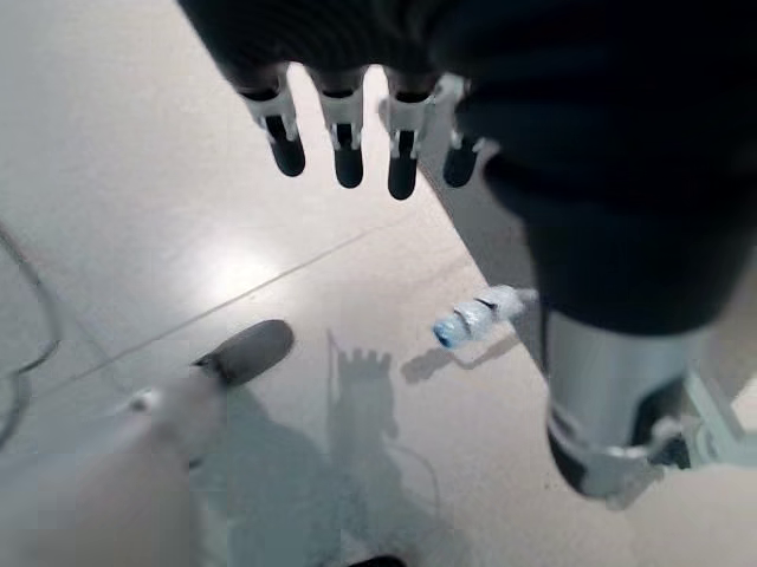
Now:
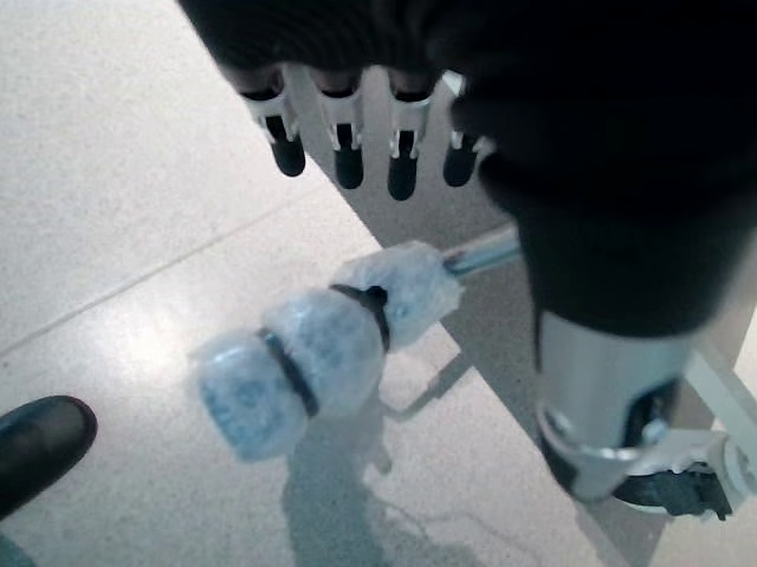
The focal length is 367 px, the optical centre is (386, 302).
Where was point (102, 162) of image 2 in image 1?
[314, 180]
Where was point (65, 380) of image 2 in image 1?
[294, 316]
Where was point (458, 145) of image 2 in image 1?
on the gripper
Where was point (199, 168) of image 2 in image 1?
[370, 186]
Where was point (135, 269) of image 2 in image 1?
[331, 254]
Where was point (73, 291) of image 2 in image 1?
[298, 264]
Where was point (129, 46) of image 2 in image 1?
hidden
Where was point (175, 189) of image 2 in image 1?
[355, 201]
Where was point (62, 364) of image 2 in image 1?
[292, 307]
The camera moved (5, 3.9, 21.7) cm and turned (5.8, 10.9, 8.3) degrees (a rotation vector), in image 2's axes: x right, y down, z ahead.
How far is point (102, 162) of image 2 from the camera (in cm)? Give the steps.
Same point in image 1: (314, 180)
Lens distortion: small
With the camera's turn undone = (314, 180) rotated by (-5.8, -10.9, -8.3) degrees = (226, 231)
Shift in x = 226 − 102 = 124 px
Pixels from centre = 226 − 386 = -160 px
Depth = (focal length × move right − pixels from centre × move ahead) ÷ shift = (367 × 5 − (-160) × 21.7) ÷ 124 = (1835 − (-3472)) ÷ 124 = 5307 ÷ 124 = 42.8 cm
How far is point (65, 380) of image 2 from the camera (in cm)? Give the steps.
Same point in image 1: (294, 316)
Lens distortion: small
With the camera's turn undone = (294, 316) rotated by (-5.8, -10.9, -8.3) degrees = (220, 375)
Shift in x = 220 − 65 = 155 px
Pixels from centre = 220 − 386 = -166 px
Depth = (focal length × move right − pixels from centre × move ahead) ÷ shift = (367 × 5 − (-166) × 21.7) ÷ 155 = (1835 − (-3602.2)) ÷ 155 = 5437.2 ÷ 155 = 35.1 cm
